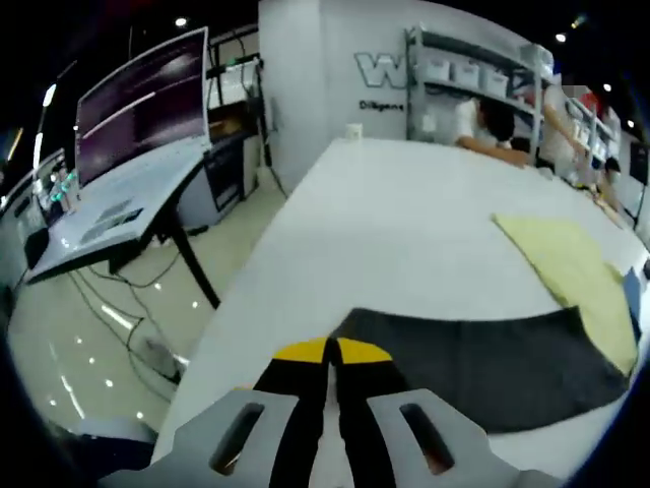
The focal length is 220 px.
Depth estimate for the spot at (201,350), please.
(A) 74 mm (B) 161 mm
(B)
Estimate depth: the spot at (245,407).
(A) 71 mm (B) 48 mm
(B)
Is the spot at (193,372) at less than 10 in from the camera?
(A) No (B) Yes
(B)
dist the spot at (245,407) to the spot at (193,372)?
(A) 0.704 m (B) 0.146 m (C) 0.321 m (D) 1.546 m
(B)
